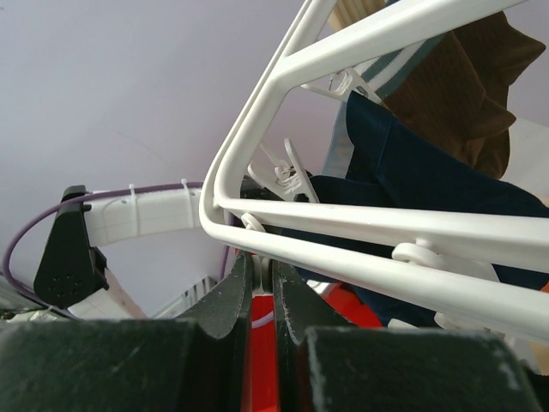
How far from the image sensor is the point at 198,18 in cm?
57.9

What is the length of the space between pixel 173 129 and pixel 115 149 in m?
0.122

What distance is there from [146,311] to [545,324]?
3.181 ft

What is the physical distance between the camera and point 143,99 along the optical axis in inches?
24.67

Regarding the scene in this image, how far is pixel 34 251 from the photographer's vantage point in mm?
714

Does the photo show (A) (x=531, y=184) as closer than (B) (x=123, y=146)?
Yes

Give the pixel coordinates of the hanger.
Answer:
(395,29)

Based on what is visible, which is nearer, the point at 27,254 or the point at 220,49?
the point at 220,49

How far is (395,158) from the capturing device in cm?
23.5

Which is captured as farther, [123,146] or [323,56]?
[123,146]

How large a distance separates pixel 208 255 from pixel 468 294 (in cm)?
82.1

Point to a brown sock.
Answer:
(463, 77)

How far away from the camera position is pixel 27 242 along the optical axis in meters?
0.701

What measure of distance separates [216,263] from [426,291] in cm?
83.0

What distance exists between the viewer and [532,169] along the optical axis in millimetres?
560

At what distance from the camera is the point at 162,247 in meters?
0.818

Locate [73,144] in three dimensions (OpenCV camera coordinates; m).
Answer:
(-0.384, -0.123, 0.636)

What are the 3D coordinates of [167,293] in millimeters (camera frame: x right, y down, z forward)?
(-286, 228, 900)

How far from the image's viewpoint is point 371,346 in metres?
0.033
